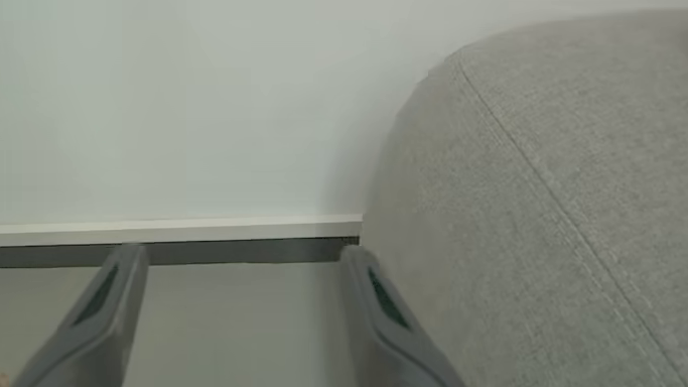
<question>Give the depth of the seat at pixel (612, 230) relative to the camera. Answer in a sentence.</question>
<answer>The seat at pixel (612, 230) sits about 18.8 centimeters away.</answer>
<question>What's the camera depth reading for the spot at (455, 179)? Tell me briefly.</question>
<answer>Somewhere near 25.7 centimeters.</answer>
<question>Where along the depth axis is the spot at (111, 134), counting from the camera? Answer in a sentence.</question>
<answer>It's about 48.2 centimeters away.</answer>
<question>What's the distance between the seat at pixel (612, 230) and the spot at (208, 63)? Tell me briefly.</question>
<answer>~37.4 centimeters</answer>
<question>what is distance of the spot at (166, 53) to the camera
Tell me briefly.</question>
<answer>About 44.4 centimeters.</answer>
